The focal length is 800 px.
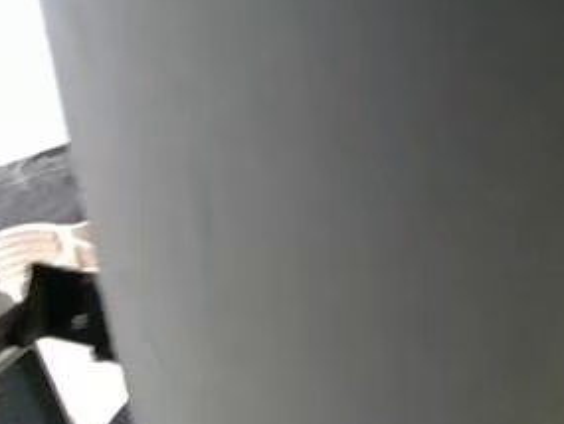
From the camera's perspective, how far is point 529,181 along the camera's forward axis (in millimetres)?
43

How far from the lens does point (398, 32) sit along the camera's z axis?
42mm

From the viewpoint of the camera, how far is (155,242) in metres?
0.054

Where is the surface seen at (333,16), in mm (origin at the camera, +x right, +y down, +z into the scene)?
(3, -10, 43)

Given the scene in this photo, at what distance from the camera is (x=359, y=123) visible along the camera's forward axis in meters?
0.044

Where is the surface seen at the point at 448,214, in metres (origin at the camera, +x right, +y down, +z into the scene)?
(0.010, 0.000, 0.045)

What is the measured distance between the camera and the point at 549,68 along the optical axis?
41 mm

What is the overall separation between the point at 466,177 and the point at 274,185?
1.1 cm

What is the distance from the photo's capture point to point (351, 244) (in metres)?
0.047

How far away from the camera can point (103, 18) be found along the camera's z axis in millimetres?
50

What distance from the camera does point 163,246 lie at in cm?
5.4

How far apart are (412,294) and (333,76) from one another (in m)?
0.014

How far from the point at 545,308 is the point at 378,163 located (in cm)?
1.3

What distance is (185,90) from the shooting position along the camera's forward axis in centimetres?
4.8

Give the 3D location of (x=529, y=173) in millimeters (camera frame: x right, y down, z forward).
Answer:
(14, -2, 43)
